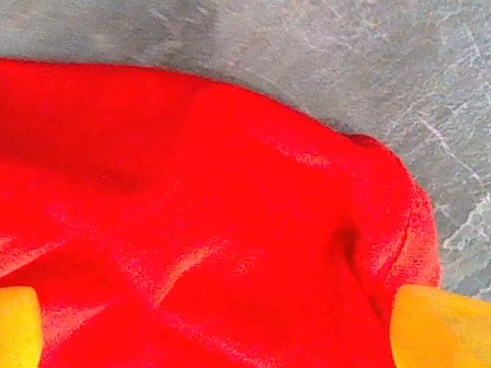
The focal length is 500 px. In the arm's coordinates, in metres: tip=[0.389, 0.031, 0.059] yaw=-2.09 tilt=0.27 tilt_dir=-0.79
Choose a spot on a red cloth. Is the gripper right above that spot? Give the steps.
Red cloth: at (216, 248)
Spot straight below the gripper: (205, 227)
Error right in the picture ≈ 0.003 m
Error up in the picture ≈ -0.007 m
Picture right, in the arm's axes = (cos(yaw), sin(yaw)) = (cos(-2.09), sin(-2.09)) = (-0.496, -0.868)
Picture up, in the arm's axes = (-sin(yaw), cos(yaw)) = (0.868, -0.496)
Move = error right × picture right + error up × picture up = 0.003 × (-0.496, -0.868) + (-0.007) × (0.868, -0.496) = (-0.008, 0.001) m
Target = tip + move = (0.389, 0.031) + (-0.008, 0.001) = (0.381, 0.032) m
Length of the move = √((-0.008)² + 0.001²) = 0.008 m
Lined up (within 0.02 m)? 0.008 < 0.02, so yes
